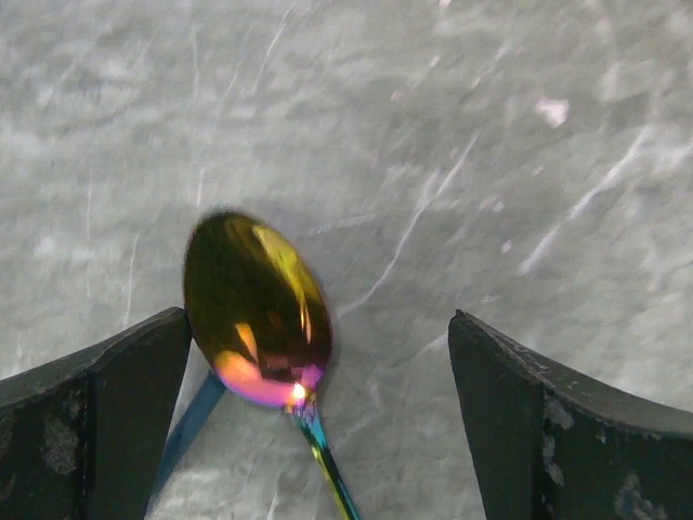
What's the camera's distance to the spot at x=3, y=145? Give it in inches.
roughly 7.2 inches
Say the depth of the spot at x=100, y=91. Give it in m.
roughly 0.189 metres
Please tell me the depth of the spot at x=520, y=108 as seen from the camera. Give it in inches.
roughly 7.5 inches
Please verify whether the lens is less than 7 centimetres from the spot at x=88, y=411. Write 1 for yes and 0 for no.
0
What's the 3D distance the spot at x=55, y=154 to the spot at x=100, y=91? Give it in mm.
roughly 32 millimetres
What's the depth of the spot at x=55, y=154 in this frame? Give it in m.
roughly 0.182 metres
